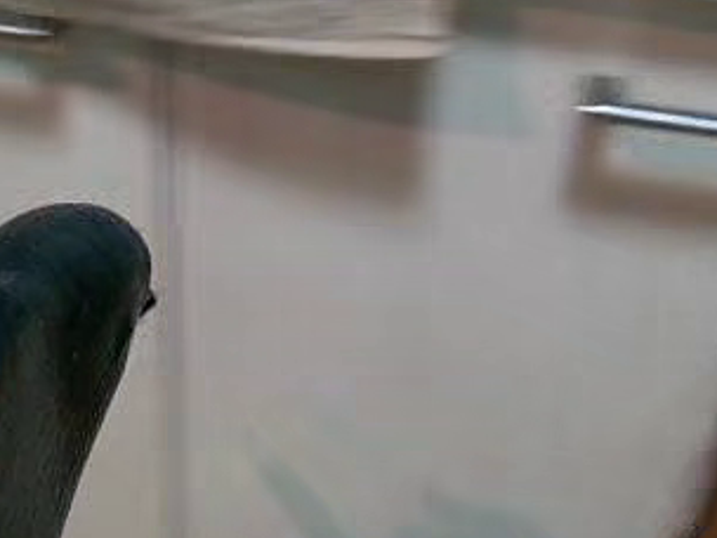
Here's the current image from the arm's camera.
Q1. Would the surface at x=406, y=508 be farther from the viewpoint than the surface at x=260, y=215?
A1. yes

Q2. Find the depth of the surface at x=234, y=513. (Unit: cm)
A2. about 60 centimetres

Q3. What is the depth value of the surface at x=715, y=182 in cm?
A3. about 41 centimetres

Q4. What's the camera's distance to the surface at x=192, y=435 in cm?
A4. about 57 centimetres

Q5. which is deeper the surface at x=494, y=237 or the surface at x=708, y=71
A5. the surface at x=494, y=237

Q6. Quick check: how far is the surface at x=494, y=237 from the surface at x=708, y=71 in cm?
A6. about 12 centimetres

